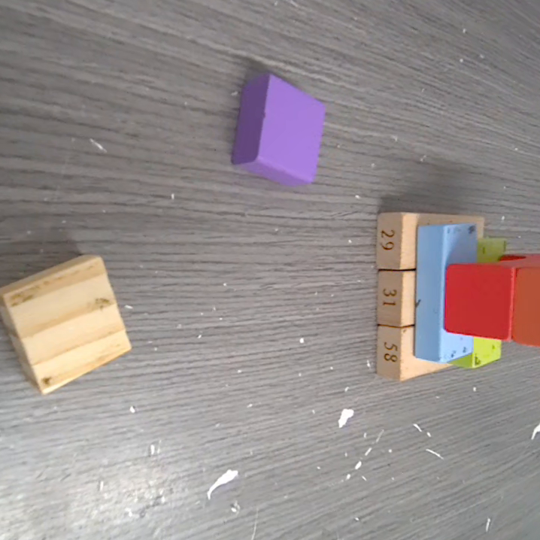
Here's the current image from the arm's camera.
In a mirror-image copy of this photo, is the plain tan wooden cube at x=58, y=308 to the left or right of the plain tan block at x=394, y=280?
Right
Excluding the object nearer the right edge of the view, which one remains, the purple block at x=283, y=117 or the plain tan block at x=394, y=280?
The purple block
To focus on the plain tan block at x=394, y=280 instead of the plain tan wooden cube at x=58, y=308, should a photographer set the lens farther or nearer?
Farther
Which of the purple block at x=283, y=117 or the plain tan wooden cube at x=58, y=308 does not have the other one to its right, from the camera's view?
The purple block
Turn the image a quarter turn counterclockwise. Which of the purple block at x=283, y=117 or the plain tan wooden cube at x=58, y=308 would then be further left?
The purple block
With only the camera's flash as light, would the plain tan block at x=394, y=280 receive more flash light than the plain tan wooden cube at x=58, y=308?
No
